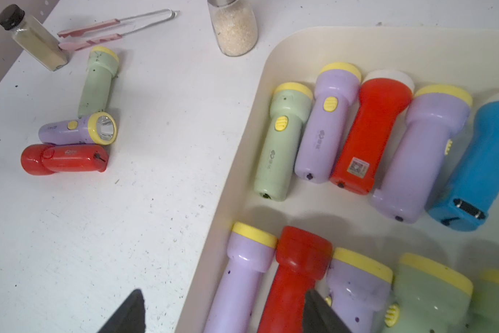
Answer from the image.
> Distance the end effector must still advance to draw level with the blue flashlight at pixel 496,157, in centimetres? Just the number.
11.8
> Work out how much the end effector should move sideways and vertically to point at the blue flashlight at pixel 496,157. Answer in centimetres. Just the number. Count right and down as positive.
[22.0, -0.2]
